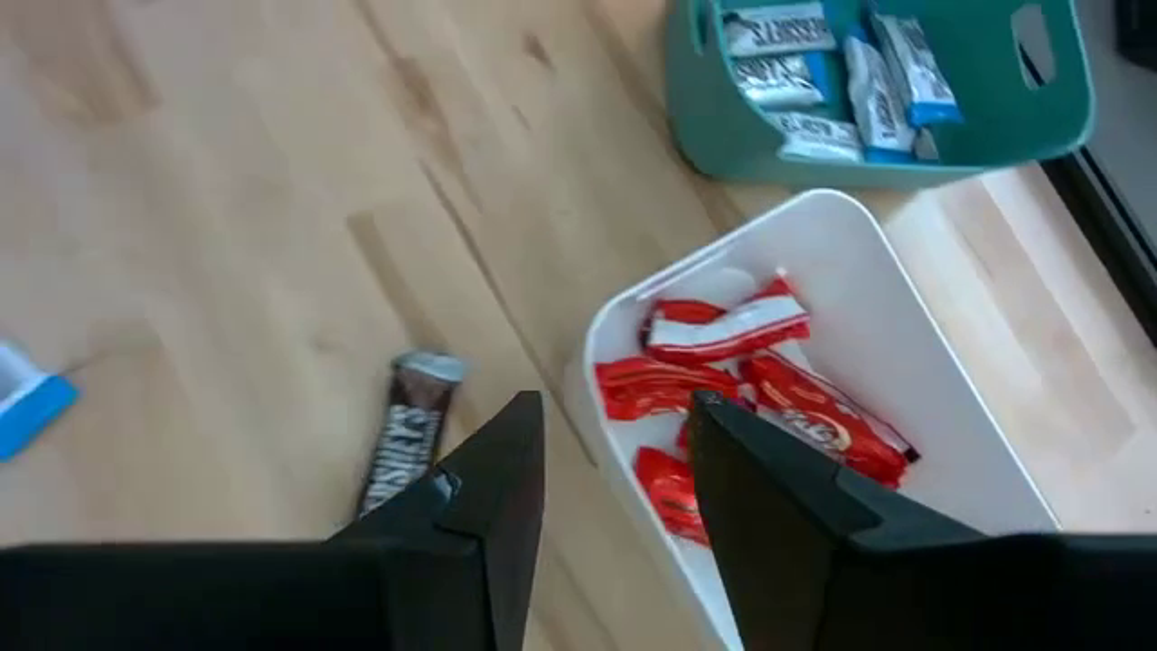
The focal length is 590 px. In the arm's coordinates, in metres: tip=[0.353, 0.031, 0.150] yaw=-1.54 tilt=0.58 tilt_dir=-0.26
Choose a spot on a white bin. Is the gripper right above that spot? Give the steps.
White bin: at (940, 380)
Spot straight below the gripper: (530, 430)
Error right in the picture ≈ 0.164 m
Error up in the picture ≈ 0.020 m
Picture right, in the arm's axes = (cos(yaw), sin(yaw)) = (cos(-1.54), sin(-1.54)) = (0.031, -1.000)
Picture up, in the arm's axes = (-sin(yaw), cos(yaw)) = (1.000, 0.031)
Move = error right × picture right + error up × picture up = 0.164 × (0.031, -1.000) + 0.020 × (1.000, 0.031) = (0.025, -0.163) m
Goal = tip + move = (0.353, 0.031) + (0.025, -0.163) = (0.378, -0.132) m
Distance to move = √(0.025² + (-0.163)²) = 0.165 m
Lined up (within 0.02 m)? 0.165 ≥ 0.02, so no
